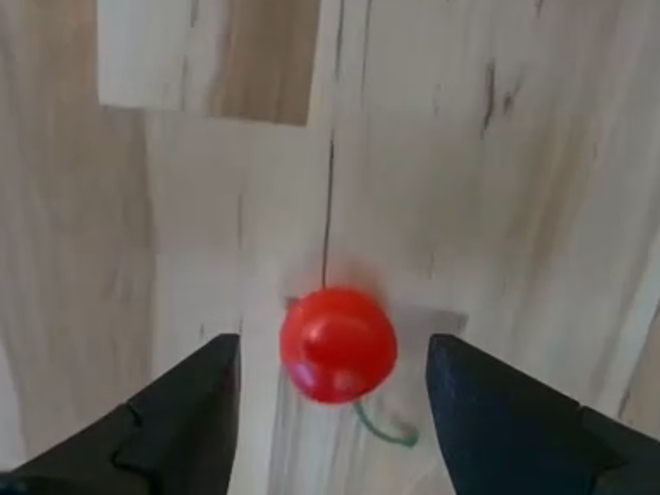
**Question:** What is the depth value of the point at <542, 67>?
**Answer:** The camera's distance to the point at <542, 67> comes out to 11.5 centimeters.

**Question:** What is the depth value of the point at <256, 303>?
**Answer:** The camera's distance to the point at <256, 303> comes out to 13.2 centimeters.

**Question:** What is the depth value of the point at <90, 177>?
**Answer:** The camera's distance to the point at <90, 177> comes out to 11.9 centimeters.

**Question:** What is the depth value of the point at <483, 16>?
**Answer:** The camera's distance to the point at <483, 16> comes out to 11.1 centimeters.

**Question:** What is the depth value of the point at <210, 475>?
**Answer:** The camera's distance to the point at <210, 475> comes out to 7.8 centimeters.

**Question:** What is the depth value of the point at <184, 66>?
**Answer:** The camera's distance to the point at <184, 66> comes out to 11.2 centimeters.

**Question:** Give the depth of the point at <568, 213> relative to the camera.
**Answer:** The distance between the lens and the point at <568, 213> is 12.7 centimeters.

**Question:** For the log: distance between the point at <256, 303> and the point at <483, 16>?
**Answer:** A string stretched from the point at <256, 303> to the point at <483, 16> would measure 7.8 centimeters.

